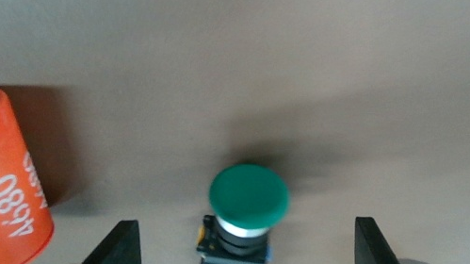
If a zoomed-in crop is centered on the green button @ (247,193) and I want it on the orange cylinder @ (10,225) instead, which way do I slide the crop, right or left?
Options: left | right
left
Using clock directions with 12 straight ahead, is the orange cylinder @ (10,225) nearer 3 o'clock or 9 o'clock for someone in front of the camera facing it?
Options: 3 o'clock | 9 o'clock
3 o'clock
